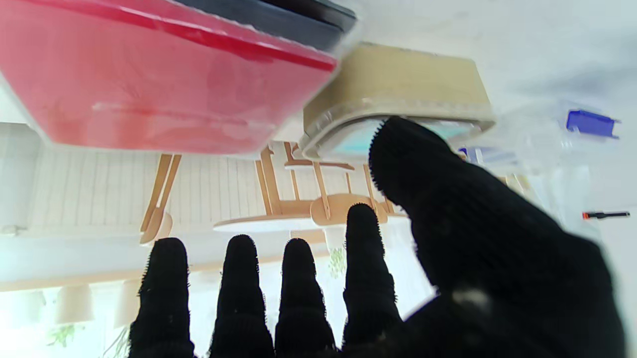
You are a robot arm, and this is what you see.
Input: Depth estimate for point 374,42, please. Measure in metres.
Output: 0.203 metres
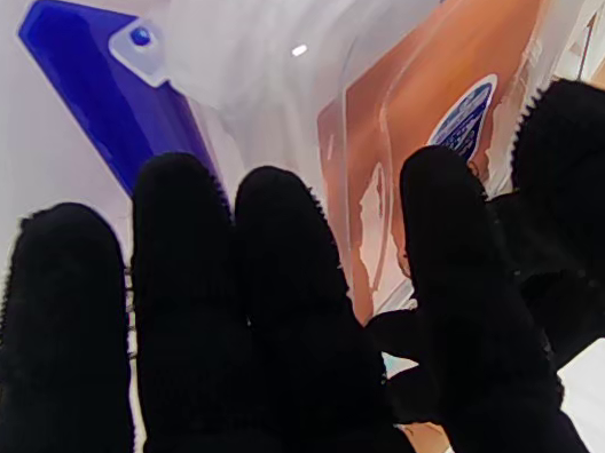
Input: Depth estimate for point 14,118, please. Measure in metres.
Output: 0.166 metres
